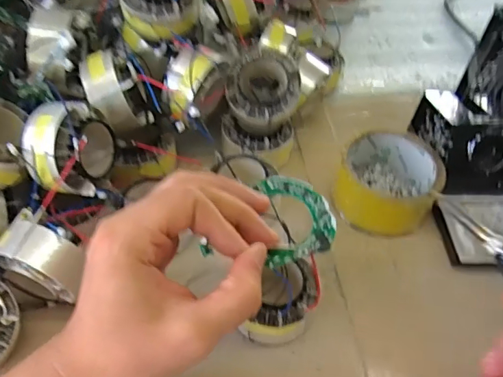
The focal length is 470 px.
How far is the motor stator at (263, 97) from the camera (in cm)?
42.4
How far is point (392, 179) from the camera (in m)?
0.39
